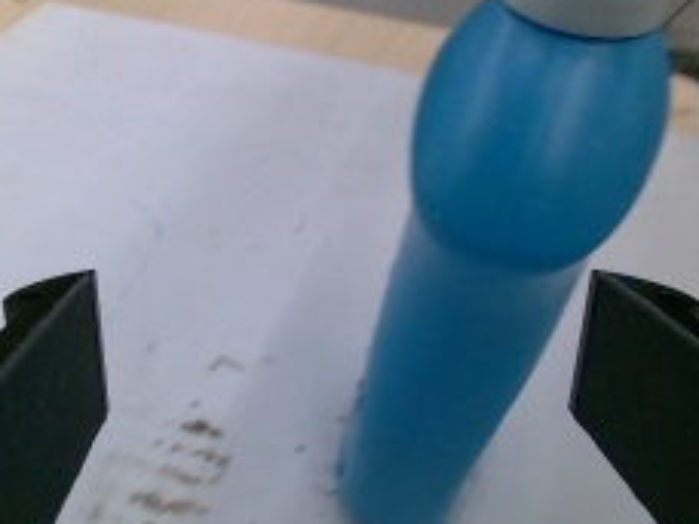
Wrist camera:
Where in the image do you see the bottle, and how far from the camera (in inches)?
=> (504, 234), 5.3 inches
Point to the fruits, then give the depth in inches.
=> not in frame
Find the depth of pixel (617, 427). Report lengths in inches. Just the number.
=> 3.9
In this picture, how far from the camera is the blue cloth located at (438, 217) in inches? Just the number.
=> not in the image
